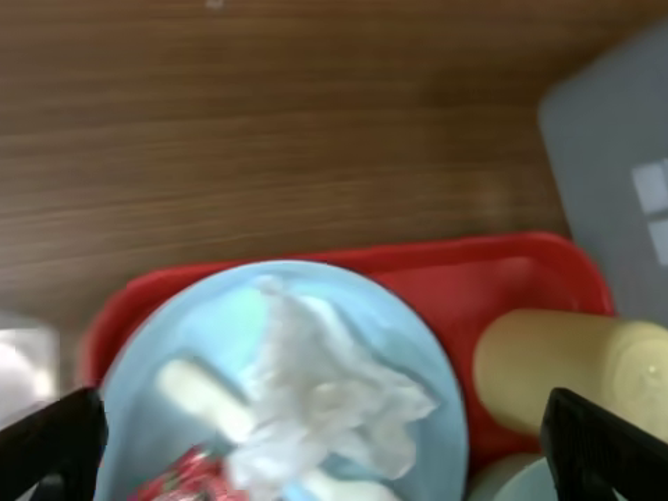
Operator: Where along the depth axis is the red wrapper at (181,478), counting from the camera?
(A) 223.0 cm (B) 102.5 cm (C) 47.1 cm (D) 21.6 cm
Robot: D
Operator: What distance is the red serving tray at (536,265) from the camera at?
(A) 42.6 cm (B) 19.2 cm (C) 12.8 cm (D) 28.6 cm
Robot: D
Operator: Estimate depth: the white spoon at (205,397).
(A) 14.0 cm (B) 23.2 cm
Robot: B
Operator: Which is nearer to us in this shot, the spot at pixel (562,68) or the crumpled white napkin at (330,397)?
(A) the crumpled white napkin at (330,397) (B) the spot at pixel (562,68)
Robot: A
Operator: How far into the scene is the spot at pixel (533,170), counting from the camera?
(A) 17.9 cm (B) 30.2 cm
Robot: B
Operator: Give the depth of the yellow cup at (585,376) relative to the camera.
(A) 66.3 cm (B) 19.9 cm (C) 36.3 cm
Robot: B
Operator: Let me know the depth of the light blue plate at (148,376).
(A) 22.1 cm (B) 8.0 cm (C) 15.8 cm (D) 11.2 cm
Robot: A
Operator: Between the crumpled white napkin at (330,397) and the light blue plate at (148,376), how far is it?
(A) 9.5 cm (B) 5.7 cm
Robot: A
